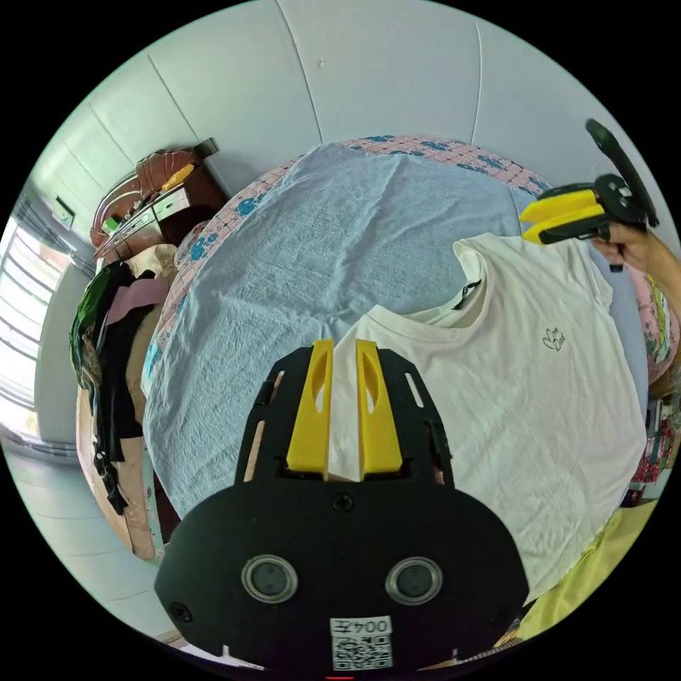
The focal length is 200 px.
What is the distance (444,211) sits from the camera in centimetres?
34.7

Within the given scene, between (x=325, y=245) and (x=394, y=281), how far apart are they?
15.2 centimetres

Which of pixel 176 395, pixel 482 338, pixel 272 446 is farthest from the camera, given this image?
pixel 176 395

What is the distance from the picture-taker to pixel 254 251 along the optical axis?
0.387 metres

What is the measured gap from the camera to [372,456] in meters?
0.063

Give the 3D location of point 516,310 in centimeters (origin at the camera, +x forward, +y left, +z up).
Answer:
(25.9, -29.8, 6.1)

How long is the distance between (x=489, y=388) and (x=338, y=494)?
0.287 metres

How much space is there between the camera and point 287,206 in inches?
16.28

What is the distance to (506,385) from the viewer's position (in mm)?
234

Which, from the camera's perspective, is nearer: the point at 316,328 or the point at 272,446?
the point at 272,446

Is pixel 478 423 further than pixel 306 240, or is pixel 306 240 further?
pixel 306 240

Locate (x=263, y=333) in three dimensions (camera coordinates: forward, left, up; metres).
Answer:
(0.326, 0.134, 0.022)

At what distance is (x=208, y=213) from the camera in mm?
909

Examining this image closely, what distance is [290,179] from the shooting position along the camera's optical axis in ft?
1.440

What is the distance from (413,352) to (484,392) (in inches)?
4.82

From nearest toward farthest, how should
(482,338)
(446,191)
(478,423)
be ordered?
(478,423) < (482,338) < (446,191)

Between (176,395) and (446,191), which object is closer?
(176,395)

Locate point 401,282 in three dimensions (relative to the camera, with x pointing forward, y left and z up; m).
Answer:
(0.312, -0.098, 0.105)

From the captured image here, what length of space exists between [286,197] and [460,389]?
56.2cm

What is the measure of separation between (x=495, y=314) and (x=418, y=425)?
0.995 ft

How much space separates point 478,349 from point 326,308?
244 millimetres

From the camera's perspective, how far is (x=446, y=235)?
328mm

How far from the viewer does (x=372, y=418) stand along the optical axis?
0.075 meters
